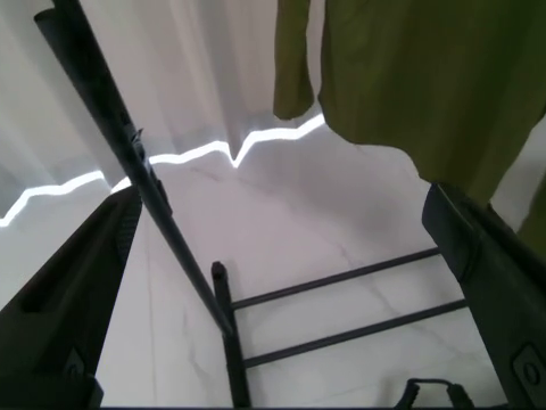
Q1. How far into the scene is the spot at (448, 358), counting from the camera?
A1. 78.9 cm

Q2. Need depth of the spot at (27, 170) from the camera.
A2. 113.4 cm

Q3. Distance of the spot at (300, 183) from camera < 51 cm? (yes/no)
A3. no

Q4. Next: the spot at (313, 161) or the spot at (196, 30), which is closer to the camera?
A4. the spot at (196, 30)

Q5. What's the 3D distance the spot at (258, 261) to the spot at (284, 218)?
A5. 15.7 cm

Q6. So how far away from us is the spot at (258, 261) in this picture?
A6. 98.7 cm

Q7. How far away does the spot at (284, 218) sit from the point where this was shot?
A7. 106.9 cm

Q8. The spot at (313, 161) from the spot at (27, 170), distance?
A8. 91.5 cm

